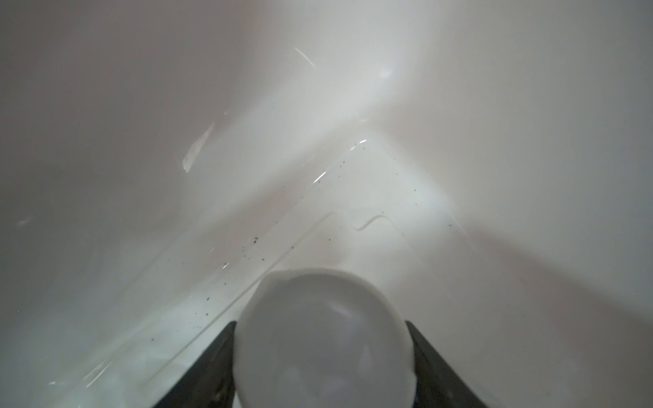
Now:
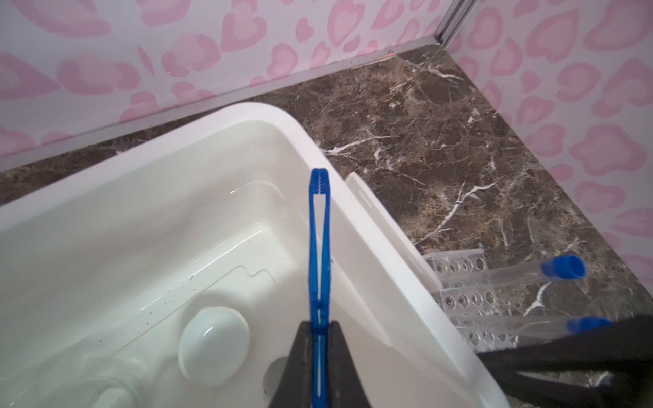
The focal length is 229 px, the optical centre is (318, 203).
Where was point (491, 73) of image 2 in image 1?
out of view
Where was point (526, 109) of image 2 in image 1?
out of view
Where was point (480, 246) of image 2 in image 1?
out of view
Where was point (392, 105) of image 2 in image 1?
out of view
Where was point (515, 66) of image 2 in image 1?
out of view
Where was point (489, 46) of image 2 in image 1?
out of view
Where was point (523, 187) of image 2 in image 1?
out of view
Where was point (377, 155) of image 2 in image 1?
out of view
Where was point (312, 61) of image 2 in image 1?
out of view
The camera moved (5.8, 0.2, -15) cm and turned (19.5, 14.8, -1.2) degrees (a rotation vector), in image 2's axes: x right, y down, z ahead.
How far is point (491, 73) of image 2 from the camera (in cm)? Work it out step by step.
In image 1: out of view, so can't triangulate
Depth by eye ≈ 50.5 cm
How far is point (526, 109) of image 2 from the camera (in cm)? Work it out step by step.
In image 1: out of view, so can't triangulate
Depth by eye ≈ 47.6 cm
